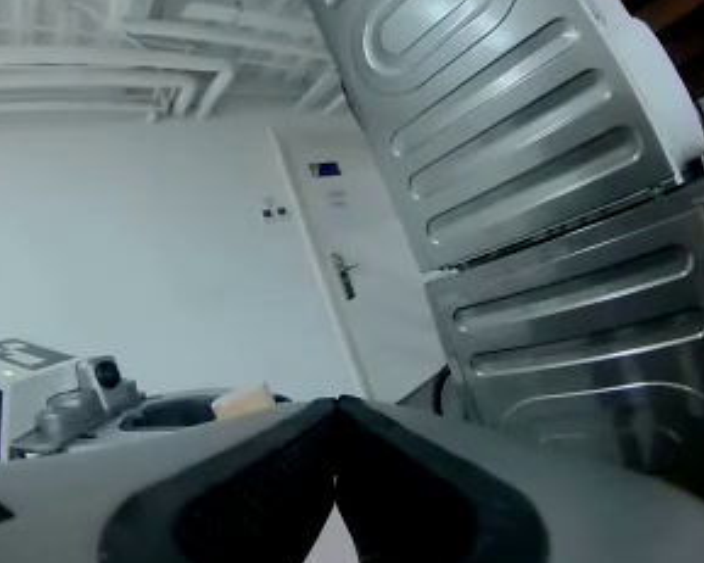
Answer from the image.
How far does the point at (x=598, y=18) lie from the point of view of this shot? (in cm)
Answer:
39.6 centimeters.
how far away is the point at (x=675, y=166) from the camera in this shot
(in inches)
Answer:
The camera is 15.4 inches from the point at (x=675, y=166).
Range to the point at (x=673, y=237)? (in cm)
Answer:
The depth is 40.9 centimeters.
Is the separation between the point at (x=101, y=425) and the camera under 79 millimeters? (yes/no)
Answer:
no
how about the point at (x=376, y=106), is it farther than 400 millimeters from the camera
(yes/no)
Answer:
yes
